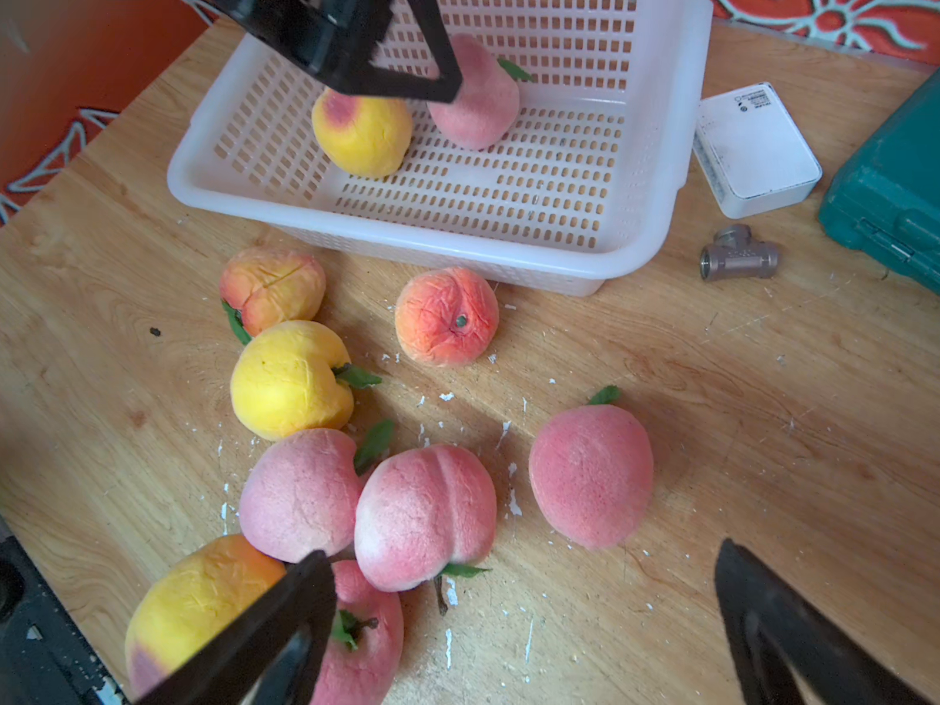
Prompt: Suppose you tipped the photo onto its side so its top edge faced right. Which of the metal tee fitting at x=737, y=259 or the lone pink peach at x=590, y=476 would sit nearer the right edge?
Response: the metal tee fitting

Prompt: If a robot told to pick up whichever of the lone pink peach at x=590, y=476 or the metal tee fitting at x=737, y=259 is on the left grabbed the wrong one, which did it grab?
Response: the metal tee fitting

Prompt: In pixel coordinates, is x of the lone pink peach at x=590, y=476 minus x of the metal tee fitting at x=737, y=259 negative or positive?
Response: negative

